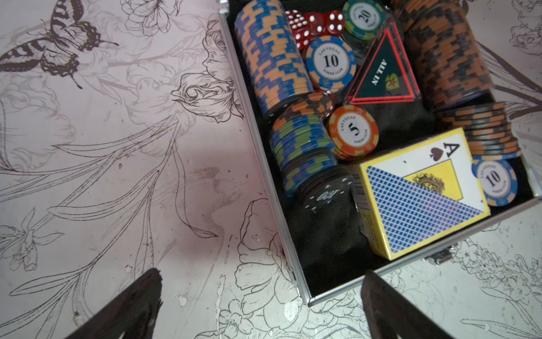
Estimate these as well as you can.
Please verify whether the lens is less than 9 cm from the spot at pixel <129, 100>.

No.

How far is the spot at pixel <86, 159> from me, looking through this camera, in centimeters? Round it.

15 cm.

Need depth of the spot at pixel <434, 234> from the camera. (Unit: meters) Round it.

0.14 m.

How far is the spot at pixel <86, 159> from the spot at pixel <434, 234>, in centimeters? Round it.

26 cm.

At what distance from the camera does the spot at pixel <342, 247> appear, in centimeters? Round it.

15 cm.

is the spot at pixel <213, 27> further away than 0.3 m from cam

No.

